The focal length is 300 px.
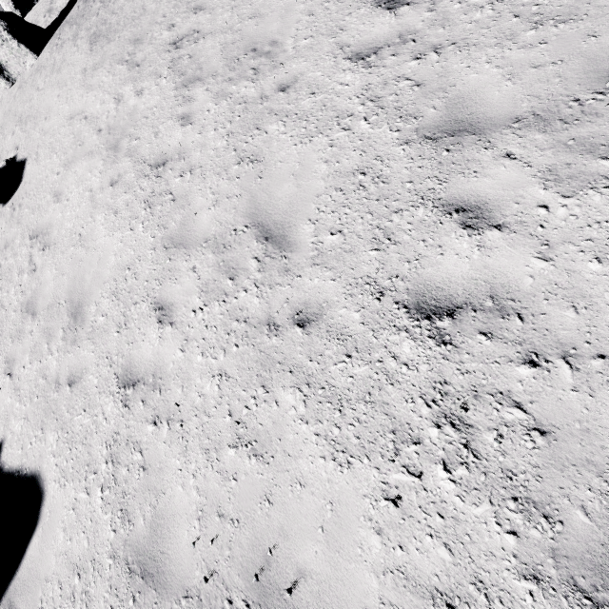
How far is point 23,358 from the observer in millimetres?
5848

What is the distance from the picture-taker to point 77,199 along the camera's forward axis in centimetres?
706

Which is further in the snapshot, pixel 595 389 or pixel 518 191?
pixel 518 191

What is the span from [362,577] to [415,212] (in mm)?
3422

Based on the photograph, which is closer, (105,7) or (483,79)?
(483,79)

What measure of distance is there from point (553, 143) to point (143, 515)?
5973mm

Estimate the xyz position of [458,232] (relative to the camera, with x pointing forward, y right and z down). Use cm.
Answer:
(309, 156, -73)

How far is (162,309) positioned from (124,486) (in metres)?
2.32

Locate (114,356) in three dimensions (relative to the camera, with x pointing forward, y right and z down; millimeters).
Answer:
(4672, -2913, 796)

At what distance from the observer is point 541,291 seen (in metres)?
2.63

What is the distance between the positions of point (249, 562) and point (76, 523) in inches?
105

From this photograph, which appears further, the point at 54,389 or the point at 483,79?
the point at 54,389

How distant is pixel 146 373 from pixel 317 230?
307 centimetres

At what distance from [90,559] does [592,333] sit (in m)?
5.73

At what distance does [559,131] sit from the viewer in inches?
121

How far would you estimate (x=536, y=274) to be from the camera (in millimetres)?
2691

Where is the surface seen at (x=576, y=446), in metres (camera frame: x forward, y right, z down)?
(2.21, 1.97, 1.03)

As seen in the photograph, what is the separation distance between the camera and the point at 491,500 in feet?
7.52

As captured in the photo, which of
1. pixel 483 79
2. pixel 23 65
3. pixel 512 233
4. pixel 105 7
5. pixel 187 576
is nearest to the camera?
pixel 512 233

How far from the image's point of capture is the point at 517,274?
108 inches

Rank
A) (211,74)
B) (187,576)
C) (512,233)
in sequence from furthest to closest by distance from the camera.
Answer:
(211,74), (187,576), (512,233)

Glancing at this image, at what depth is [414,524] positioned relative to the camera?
2.43 meters

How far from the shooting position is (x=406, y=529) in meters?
2.44
